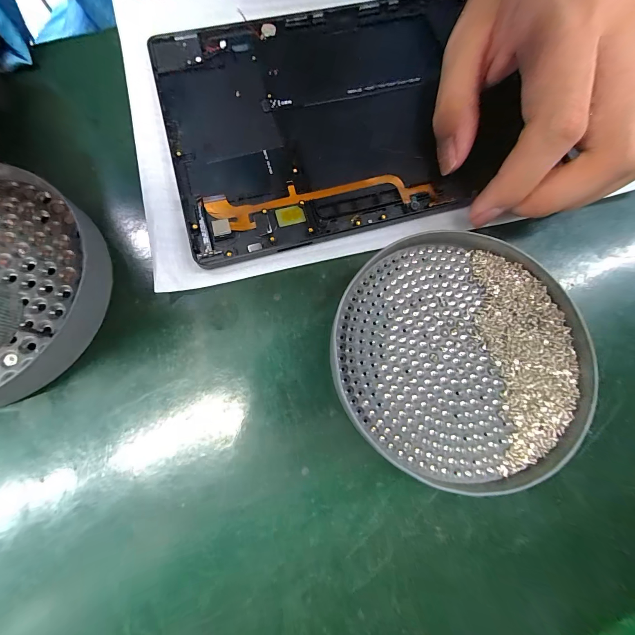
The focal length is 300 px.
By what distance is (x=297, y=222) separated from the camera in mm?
159

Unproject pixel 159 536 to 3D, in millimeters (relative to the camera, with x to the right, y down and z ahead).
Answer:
(-66, 92, 124)

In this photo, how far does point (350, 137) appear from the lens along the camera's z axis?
177 millimetres

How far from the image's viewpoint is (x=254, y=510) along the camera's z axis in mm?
127

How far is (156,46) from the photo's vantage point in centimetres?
18.0

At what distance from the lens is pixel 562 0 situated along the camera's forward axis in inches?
4.44

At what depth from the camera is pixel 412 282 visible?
0.149 meters

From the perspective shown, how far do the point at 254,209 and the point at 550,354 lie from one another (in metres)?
0.160

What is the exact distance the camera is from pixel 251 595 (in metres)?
0.119

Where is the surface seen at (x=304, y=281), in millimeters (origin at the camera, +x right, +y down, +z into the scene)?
(-7, -19, 156)

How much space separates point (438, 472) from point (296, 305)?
9.8 centimetres

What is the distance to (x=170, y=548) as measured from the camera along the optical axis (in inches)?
4.86

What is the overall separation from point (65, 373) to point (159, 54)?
191 millimetres

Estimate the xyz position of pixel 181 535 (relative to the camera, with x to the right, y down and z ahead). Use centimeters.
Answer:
(-5.7, 9.2, 12.5)

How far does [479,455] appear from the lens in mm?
128

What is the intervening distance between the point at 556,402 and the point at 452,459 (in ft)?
0.172

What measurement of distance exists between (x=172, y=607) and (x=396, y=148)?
0.245 m

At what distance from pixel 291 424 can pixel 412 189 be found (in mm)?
143

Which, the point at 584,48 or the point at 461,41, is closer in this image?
the point at 584,48

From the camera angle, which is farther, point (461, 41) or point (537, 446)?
point (461, 41)

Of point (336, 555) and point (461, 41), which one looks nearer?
point (336, 555)
